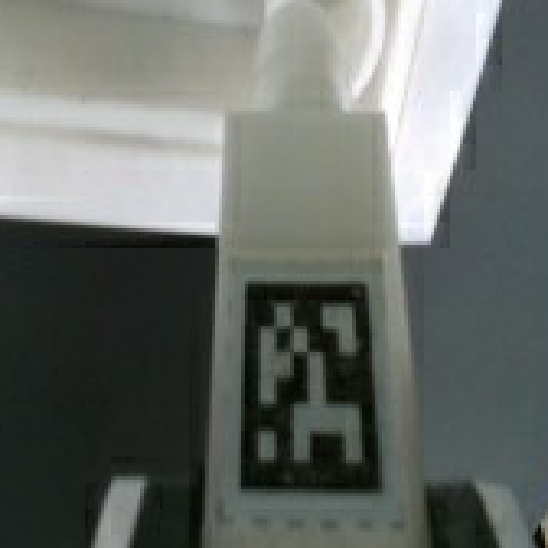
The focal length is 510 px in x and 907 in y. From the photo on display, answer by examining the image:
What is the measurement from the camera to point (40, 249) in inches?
8.72

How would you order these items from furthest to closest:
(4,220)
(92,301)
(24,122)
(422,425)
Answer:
(422,425) > (92,301) > (4,220) > (24,122)

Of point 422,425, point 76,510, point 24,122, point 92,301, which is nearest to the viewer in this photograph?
point 24,122

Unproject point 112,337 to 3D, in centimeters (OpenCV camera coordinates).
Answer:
(-7.8, 1.7, 24.9)

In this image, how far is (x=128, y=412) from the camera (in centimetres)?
27.7

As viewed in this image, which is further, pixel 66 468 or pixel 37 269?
pixel 66 468

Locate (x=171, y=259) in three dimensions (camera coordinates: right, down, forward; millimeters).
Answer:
(-45, -4, 226)

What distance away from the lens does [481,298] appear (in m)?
0.244

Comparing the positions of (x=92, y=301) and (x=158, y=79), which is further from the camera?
(x=92, y=301)

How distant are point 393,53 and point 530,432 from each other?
20.4 centimetres

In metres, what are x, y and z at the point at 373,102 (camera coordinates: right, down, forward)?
(0.031, -0.030, 0.159)

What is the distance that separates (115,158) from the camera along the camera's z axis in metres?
0.162

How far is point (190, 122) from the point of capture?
158 millimetres

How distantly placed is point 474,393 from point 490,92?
117 millimetres

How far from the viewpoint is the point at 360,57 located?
150mm

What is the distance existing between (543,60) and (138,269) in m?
0.168

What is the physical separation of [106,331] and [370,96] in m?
0.148

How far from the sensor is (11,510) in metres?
0.321

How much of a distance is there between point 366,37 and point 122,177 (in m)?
0.080

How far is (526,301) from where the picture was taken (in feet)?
0.807

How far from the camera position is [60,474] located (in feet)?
0.995

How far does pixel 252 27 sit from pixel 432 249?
104 mm

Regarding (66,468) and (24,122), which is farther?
(66,468)
